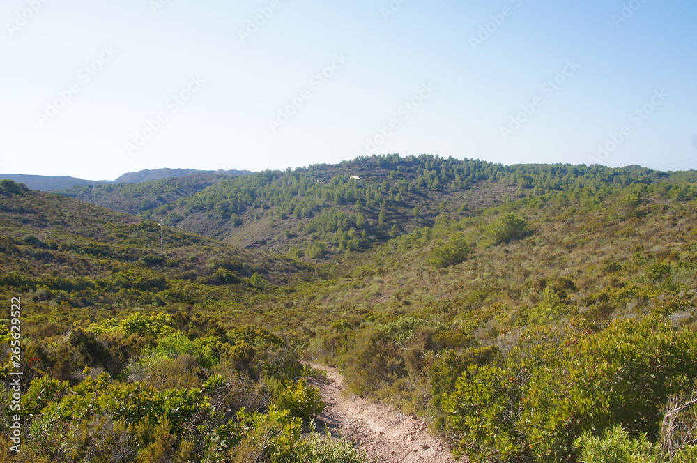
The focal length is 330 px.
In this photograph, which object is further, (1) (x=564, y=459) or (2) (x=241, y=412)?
(2) (x=241, y=412)

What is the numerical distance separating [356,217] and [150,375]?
202ft

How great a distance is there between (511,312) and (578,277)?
5078 mm

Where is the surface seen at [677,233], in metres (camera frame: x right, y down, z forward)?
(14.81, 0.11, 14.98)

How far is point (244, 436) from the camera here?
3320 mm

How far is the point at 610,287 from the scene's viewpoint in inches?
411

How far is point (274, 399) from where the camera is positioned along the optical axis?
5.08 meters

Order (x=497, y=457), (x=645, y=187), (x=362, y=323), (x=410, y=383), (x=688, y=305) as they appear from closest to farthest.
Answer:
(x=497, y=457) → (x=410, y=383) → (x=688, y=305) → (x=362, y=323) → (x=645, y=187)

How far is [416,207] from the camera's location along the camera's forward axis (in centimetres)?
7294

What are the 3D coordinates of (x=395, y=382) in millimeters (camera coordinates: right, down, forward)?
(872, 2798, 6164)

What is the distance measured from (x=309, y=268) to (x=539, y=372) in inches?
1781

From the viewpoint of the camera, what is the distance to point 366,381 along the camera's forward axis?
6.57 metres

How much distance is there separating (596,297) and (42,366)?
40.5 feet

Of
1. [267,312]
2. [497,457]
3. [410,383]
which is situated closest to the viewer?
[497,457]

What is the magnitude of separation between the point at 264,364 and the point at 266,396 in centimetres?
108

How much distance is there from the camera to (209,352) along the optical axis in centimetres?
636

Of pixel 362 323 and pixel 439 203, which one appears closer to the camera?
pixel 362 323

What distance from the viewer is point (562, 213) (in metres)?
30.5

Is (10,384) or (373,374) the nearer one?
(10,384)

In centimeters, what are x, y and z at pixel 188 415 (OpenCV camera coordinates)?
(-169, 194, 350)

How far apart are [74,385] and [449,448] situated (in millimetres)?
5345

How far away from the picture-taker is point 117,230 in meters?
38.3

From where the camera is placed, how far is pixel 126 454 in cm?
292
